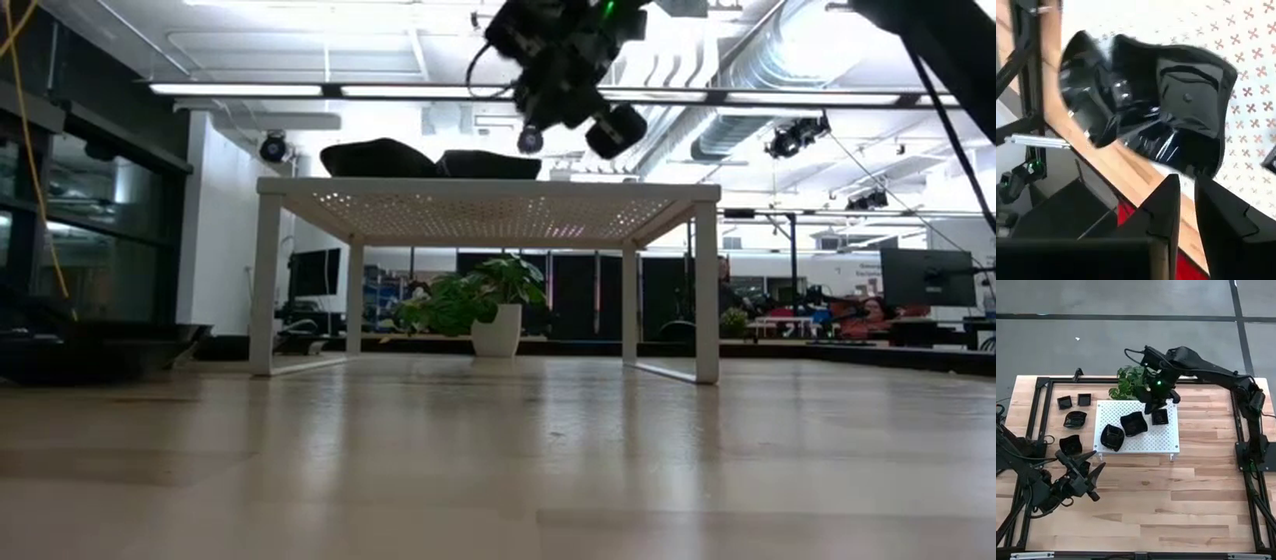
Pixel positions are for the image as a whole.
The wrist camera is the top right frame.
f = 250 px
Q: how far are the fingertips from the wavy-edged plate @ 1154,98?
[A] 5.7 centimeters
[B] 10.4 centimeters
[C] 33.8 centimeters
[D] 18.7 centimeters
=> [B]
